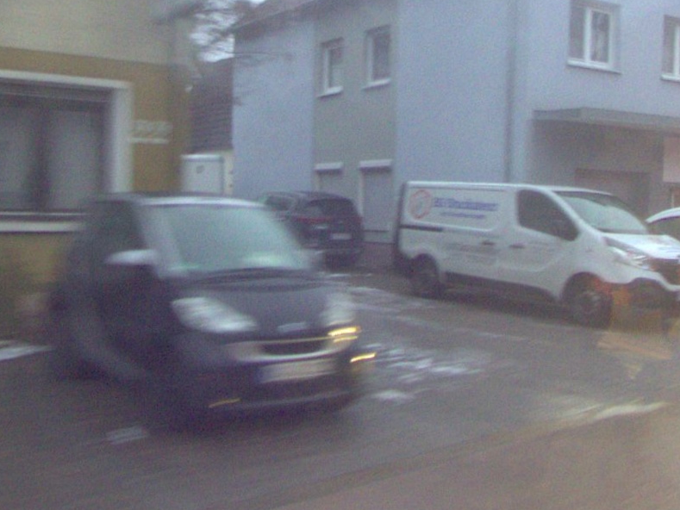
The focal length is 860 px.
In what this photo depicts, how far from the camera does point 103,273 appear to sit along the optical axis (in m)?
6.21

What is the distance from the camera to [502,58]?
1635 cm

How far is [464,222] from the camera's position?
13983 millimetres

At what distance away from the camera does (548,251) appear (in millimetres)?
12780

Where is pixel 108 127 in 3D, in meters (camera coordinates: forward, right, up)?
(9.43, -2.62, 1.39)

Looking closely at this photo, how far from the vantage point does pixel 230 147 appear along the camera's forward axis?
83.4 feet

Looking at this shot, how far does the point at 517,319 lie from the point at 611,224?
6.05 ft

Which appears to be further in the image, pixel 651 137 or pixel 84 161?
pixel 651 137

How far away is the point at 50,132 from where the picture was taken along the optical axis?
9168 millimetres

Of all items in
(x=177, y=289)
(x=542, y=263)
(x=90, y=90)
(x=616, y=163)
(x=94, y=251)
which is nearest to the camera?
(x=177, y=289)

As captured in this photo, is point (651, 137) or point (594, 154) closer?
point (594, 154)

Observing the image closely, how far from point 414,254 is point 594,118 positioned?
4.89 metres

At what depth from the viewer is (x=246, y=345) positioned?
5426 millimetres

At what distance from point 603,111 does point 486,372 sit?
880cm

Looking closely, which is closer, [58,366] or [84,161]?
[58,366]

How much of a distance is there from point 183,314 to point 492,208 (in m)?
8.88

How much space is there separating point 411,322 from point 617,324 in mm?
2942

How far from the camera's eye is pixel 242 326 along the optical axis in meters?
5.58

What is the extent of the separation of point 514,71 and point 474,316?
5.52 metres

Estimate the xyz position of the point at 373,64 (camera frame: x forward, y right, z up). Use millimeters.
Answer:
(19793, 745, 4235)

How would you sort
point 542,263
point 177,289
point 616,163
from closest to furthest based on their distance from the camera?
1. point 177,289
2. point 542,263
3. point 616,163

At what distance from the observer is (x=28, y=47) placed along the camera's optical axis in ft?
28.3

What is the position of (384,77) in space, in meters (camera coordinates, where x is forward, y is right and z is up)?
(19.47, 0.98, 3.87)
